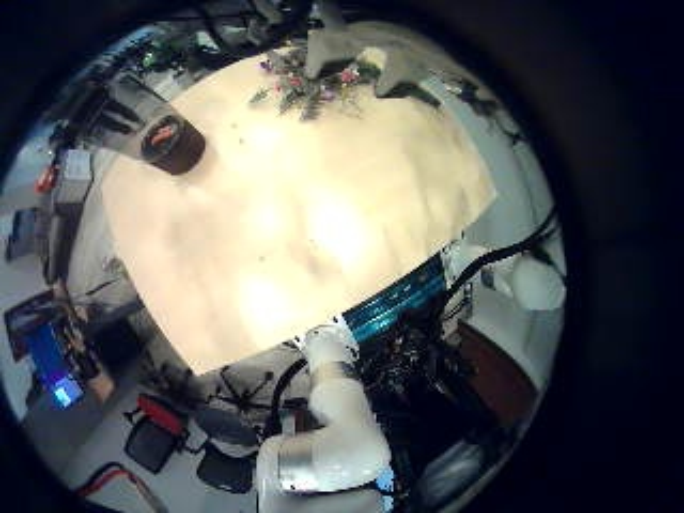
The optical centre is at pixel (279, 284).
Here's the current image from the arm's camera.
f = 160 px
| the point at (296, 278) depth | 319 mm |
| nearer item, the point at (407, 259) vs the point at (238, 372) | the point at (407, 259) |
| the point at (296, 278) / the point at (302, 216) distance | 122 mm |
| camera-nearest of the point at (184, 405) and the point at (415, 259) | the point at (415, 259) |
| the point at (302, 216) z-depth | 289 mm |
| camera-to-point at (302, 413) distance | 1293 mm |
| spatial distance the point at (184, 405) to the point at (302, 413) | 1366 mm |
